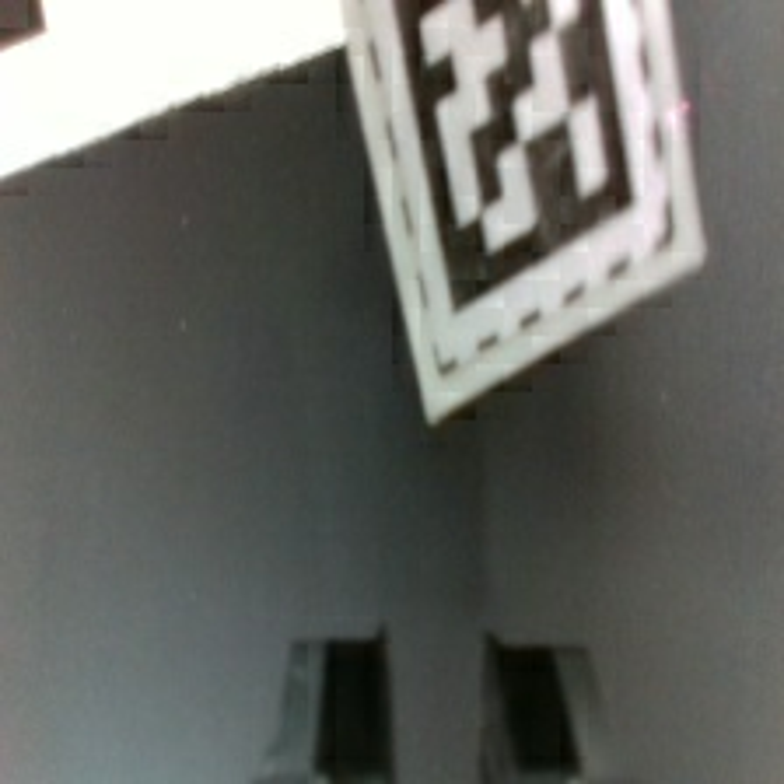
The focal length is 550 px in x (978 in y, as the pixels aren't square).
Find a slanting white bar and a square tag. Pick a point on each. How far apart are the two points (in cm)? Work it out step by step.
Slanting white bar: pixel (99, 68), depth ≈ 9.2 cm
Square tag: pixel (533, 159), depth ≈ 6.1 cm
Offset across the image ≈ 6.6 cm
Depth offset = 9.2 - 6.1 = 3.1 cm
Distance = sqrt(offset across the image^2 + depth offset^2) = sqrt(6.6^2 + 3.1^2) = 7.3 cm
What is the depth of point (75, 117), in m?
0.093
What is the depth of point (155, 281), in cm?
9.6
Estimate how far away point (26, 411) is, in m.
0.101
